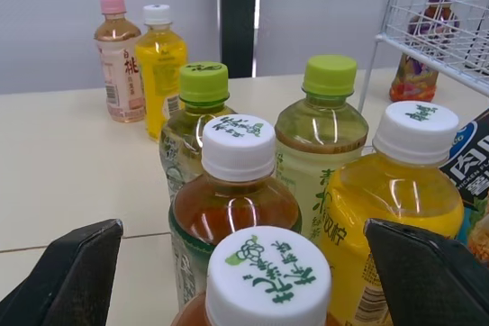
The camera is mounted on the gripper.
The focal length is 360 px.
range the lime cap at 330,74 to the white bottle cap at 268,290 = 16 centimetres.
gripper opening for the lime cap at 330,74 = 3 centimetres.
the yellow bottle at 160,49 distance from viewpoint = 39 centimetres.
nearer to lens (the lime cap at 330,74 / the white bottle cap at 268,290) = The white bottle cap.
